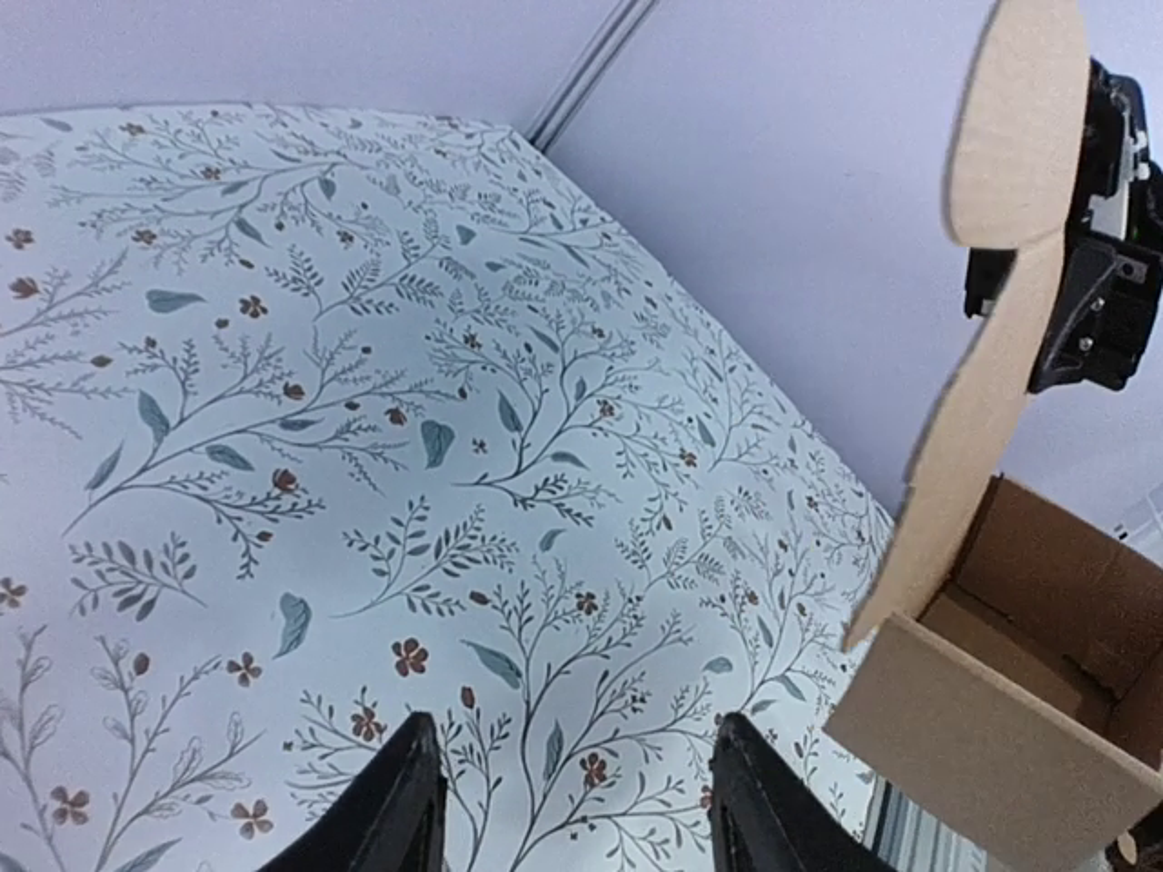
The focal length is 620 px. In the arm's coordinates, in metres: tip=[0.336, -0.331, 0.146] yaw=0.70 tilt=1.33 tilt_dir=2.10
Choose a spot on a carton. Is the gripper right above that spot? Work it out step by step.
Carton: pixel (1003, 698)
Spot straight below the gripper: (345, 836)
Gap right in the picture: about 0.110 m
Gap up in the picture: about 0.012 m
Picture right, in the arm's axes = (cos(yaw), sin(yaw)) = (cos(0.70), sin(0.70)) = (0.765, 0.644)
Picture up, in the arm's axes = (-sin(yaw), cos(yaw)) = (-0.644, 0.765)
Move = gap right * picture right + gap up * picture up = 0.110 * (0.765, 0.644) + 0.012 * (-0.644, 0.765) = (0.076, 0.080) m
New position = tip + move = (0.336, -0.331) + (0.076, 0.080) = (0.412, -0.251) m
Length of the move = sqrt(0.076^2 + 0.080^2) = 0.110 m
Lined up (within 0.02 m)? 0.110 >= 0.02, so no
